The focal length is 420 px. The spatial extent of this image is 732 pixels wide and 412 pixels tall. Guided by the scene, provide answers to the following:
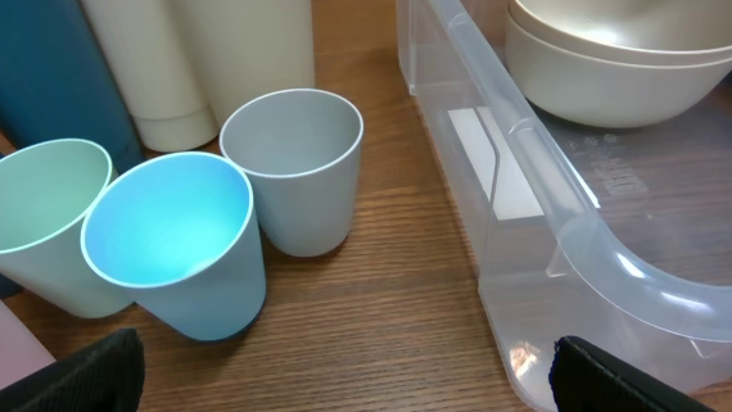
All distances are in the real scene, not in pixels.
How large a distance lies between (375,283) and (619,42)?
31.7cm

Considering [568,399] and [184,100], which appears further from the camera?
[184,100]

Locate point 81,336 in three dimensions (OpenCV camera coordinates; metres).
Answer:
(-0.163, 0.075, 0.231)

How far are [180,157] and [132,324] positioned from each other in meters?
0.107

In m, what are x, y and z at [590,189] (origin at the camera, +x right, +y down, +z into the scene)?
(0.157, -0.012, 0.298)

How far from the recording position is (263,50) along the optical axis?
0.786 ft

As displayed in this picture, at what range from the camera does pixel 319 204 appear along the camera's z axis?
0.710ft

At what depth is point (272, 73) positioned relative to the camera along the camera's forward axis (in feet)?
0.831

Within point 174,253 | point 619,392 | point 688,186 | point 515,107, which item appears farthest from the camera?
point 688,186

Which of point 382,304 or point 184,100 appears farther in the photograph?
point 184,100

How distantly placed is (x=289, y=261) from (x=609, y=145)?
258mm

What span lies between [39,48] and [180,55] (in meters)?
0.078

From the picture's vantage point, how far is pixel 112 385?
3.20 inches

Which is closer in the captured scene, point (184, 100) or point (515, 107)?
point (515, 107)

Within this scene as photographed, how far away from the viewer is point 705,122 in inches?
13.50

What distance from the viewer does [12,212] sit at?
21.5cm

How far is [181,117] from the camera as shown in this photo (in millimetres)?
307

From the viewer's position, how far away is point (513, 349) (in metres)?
0.217

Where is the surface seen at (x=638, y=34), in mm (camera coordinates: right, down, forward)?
(238, -150, 368)

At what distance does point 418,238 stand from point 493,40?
261mm

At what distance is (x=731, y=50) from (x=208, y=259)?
0.343 m

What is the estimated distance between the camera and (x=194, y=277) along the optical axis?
16.1 centimetres

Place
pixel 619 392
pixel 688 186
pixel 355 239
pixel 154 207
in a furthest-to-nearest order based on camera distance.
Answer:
pixel 688 186, pixel 355 239, pixel 154 207, pixel 619 392
